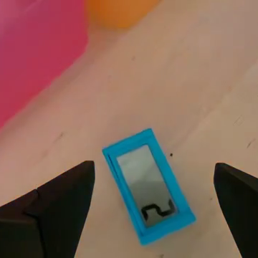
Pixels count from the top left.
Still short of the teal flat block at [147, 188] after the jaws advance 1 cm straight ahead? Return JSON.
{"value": true}
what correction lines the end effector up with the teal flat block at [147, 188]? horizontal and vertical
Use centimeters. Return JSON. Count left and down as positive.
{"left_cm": 0.0, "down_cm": 2.9}
